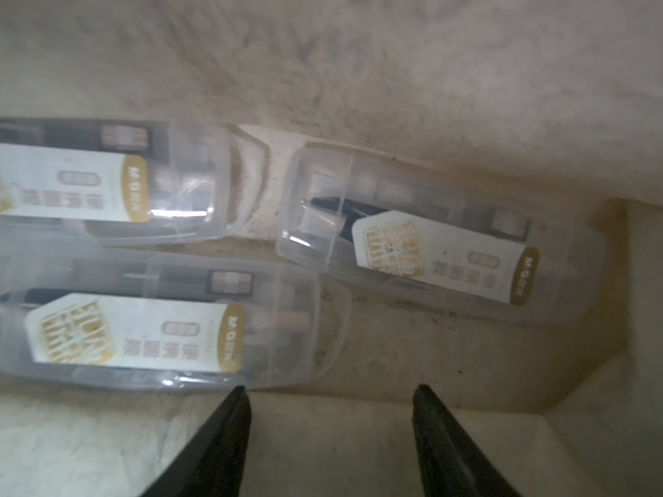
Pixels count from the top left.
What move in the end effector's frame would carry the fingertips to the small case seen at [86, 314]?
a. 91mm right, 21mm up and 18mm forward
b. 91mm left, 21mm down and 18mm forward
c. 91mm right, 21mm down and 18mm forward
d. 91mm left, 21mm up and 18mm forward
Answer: d. 91mm left, 21mm up and 18mm forward
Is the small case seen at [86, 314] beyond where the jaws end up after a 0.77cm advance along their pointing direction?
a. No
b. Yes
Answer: b. Yes
